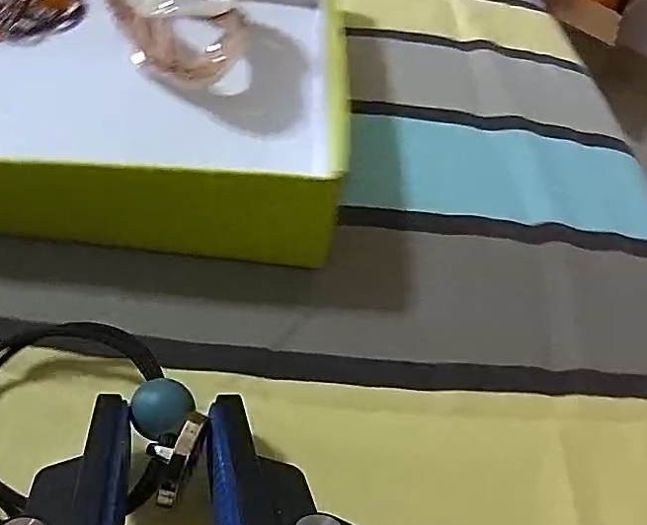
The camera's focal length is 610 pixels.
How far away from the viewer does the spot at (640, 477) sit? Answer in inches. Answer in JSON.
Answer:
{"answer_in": 5.5}
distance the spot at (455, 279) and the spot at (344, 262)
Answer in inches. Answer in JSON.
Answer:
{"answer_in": 1.3}
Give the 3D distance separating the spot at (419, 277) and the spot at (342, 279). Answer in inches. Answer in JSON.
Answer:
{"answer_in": 0.9}
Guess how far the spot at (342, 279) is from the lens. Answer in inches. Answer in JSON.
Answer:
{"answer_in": 6.4}
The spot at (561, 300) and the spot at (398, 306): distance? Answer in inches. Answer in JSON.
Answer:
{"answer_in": 2.0}
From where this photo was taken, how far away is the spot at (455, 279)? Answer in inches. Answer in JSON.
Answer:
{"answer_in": 6.7}
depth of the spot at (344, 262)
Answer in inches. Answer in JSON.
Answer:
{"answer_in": 6.6}
